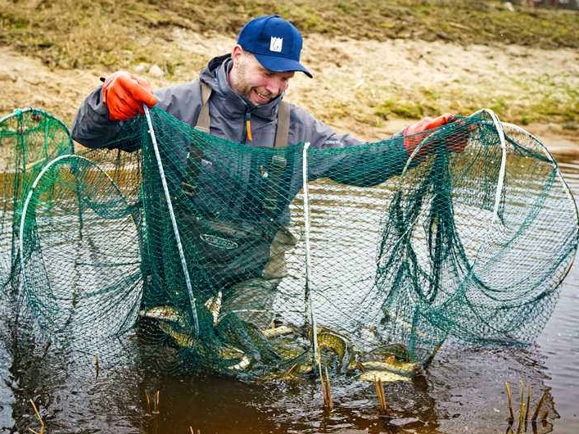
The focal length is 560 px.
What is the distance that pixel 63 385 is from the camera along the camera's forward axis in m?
3.46

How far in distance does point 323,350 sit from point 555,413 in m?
1.54

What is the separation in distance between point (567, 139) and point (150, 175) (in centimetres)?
1159

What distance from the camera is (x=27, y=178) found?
15.3 ft

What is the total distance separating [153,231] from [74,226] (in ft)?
3.91

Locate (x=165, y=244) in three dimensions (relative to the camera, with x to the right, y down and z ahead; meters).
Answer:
(-0.72, 0.16, 3.22)

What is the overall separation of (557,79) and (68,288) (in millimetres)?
14455

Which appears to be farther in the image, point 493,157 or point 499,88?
point 499,88

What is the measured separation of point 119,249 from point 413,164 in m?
2.00

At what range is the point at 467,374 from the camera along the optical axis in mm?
3929

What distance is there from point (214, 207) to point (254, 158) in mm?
377

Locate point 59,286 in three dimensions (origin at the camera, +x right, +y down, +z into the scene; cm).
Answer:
(-170, 51, 408)

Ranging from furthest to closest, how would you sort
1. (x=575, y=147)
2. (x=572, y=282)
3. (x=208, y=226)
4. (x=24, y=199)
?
(x=575, y=147)
(x=572, y=282)
(x=24, y=199)
(x=208, y=226)

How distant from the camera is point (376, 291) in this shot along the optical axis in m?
3.77

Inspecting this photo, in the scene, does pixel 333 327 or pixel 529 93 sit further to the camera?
pixel 529 93

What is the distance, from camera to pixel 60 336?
3798 mm

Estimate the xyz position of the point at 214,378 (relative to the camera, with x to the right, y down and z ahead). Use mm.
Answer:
(-486, 1055, 3620)

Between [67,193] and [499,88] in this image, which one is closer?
[67,193]

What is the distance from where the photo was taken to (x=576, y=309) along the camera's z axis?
496 cm

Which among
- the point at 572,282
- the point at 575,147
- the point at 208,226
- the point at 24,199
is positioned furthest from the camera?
the point at 575,147

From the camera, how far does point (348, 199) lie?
12.2 feet

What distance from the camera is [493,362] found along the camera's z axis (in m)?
4.13

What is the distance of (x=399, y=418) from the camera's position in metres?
3.41
